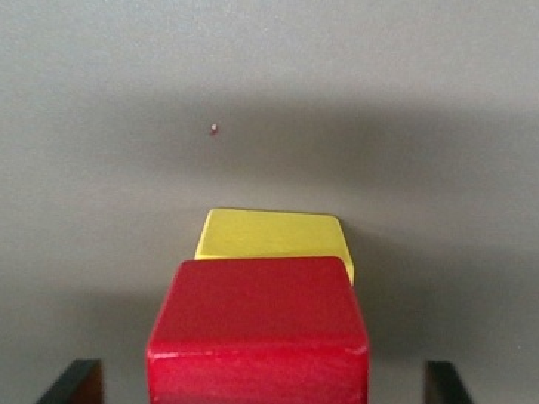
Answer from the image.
Tell me the distance from the viewpoint to the yellow cube. Give it in metres. Digits only.
Answer: 0.193
Guess how far the deep red block is from the lens. Give it in metres. Digits only.
Answer: 0.122
What translation, sideways and vertical only, points the jaws at the yellow cube? Give it in metres. Digits only. Positive means right and down.
Answer: [0.001, -0.034]
